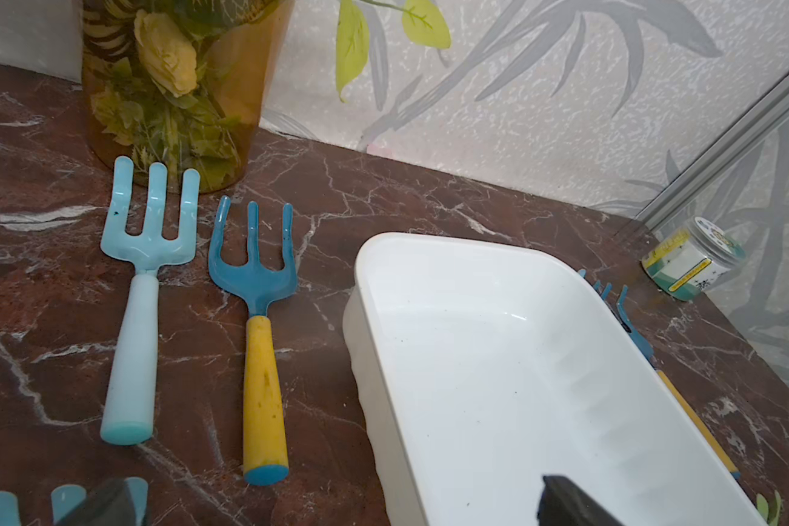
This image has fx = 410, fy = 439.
How far must I translate sideways so my jaws align with the yellow handle at pixel (x=266, y=456)? Reply in plain English.
Around 3.8 cm left.

What's the along-axis gap between the gripper tips and the yellow handle at pixel (x=266, y=456)? Reply in plain English.
Looks like 9.6 cm.

